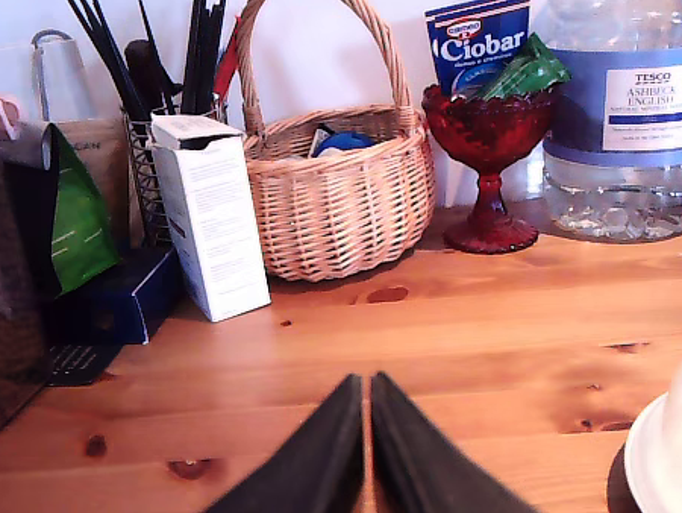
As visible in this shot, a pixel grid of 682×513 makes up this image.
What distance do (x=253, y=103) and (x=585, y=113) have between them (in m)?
0.310

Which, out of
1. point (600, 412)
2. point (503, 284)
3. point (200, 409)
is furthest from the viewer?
point (503, 284)

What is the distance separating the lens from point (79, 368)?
526mm

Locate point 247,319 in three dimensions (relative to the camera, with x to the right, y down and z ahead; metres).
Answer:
(-0.077, 0.052, 0.566)

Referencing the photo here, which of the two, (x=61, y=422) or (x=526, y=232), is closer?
(x=61, y=422)

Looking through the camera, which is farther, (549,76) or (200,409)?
(549,76)

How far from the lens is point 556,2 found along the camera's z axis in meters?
0.630

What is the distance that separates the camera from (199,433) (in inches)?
16.99

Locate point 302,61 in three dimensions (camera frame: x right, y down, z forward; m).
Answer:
(-0.042, -0.213, 0.747)

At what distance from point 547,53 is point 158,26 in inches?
15.79

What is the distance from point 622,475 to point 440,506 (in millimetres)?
306

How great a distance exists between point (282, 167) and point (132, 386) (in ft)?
0.676

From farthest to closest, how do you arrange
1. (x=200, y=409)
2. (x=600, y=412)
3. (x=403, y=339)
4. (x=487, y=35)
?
1. (x=487, y=35)
2. (x=403, y=339)
3. (x=200, y=409)
4. (x=600, y=412)

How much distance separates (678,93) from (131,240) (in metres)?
0.513

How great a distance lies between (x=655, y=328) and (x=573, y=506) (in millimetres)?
182

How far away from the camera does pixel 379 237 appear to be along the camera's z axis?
0.589 m

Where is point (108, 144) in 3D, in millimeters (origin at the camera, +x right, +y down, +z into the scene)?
(-214, -103, 636)

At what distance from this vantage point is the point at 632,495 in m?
0.323

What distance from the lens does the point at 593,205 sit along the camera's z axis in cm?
64.8

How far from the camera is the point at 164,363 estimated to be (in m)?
0.519

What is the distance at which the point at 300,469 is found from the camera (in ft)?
0.311

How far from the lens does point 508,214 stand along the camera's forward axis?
28.43 inches

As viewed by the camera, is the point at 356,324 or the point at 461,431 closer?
the point at 461,431
